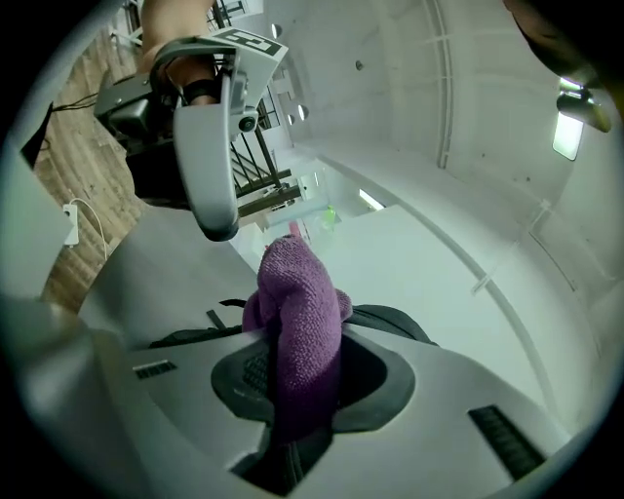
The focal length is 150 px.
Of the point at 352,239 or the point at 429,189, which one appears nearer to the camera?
the point at 352,239

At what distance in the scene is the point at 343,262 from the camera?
988 millimetres

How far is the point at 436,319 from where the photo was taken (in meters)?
0.607

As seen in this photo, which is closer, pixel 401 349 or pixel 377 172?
pixel 401 349

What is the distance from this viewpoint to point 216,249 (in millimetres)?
575

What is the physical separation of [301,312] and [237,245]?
900 millimetres

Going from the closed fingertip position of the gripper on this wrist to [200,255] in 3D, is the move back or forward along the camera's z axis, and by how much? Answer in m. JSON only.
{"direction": "forward", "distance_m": 0.353}

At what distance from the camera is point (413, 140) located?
196.2 cm

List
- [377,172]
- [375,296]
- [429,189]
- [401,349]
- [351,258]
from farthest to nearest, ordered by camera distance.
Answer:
[377,172], [429,189], [351,258], [375,296], [401,349]

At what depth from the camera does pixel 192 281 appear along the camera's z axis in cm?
38.4

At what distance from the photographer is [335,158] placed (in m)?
2.682

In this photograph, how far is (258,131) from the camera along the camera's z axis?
4.833 feet

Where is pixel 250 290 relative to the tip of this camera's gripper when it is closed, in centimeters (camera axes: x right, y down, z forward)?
(-35.1, 16.7, 63.7)

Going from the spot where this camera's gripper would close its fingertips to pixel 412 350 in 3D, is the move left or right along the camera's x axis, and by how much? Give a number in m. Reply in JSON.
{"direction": "right", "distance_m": 0.053}

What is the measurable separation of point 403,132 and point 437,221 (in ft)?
7.639

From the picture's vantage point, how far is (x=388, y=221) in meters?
1.188

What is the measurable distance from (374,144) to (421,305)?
3.690 meters

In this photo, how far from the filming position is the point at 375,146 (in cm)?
278.2

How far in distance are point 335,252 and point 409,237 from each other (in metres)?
0.594

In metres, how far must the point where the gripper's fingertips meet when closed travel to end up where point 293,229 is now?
0.817

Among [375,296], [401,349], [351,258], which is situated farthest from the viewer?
[351,258]

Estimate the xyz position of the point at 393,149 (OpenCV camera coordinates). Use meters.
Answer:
(1.614, -2.108, 2.499)

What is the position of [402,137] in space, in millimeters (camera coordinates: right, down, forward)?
(1658, -2171, 2171)

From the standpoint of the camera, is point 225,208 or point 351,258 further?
point 351,258

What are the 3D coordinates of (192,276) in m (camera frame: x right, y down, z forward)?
(-0.401, 0.084, 0.391)

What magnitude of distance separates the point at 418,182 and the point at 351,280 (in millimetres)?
1562

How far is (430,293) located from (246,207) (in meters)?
2.464
